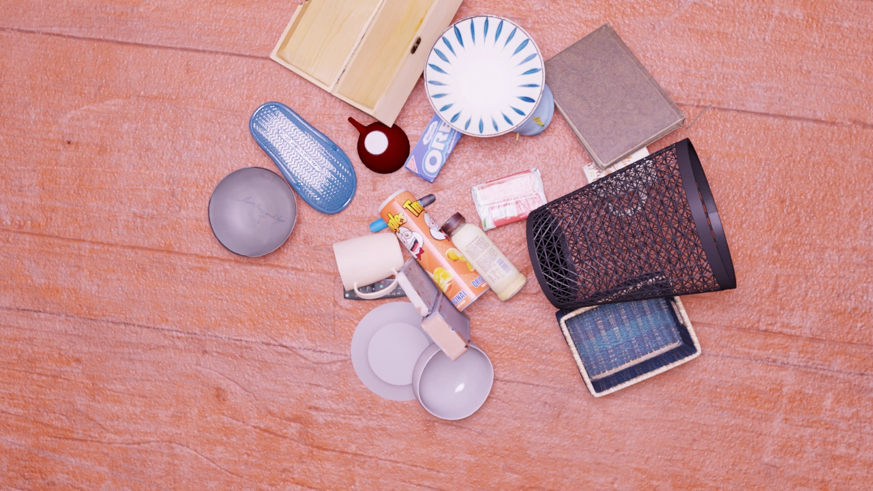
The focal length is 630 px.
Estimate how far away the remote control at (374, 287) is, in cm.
106.6
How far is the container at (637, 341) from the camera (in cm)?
101.4
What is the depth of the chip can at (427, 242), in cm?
100.4
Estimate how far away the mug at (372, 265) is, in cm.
102.1
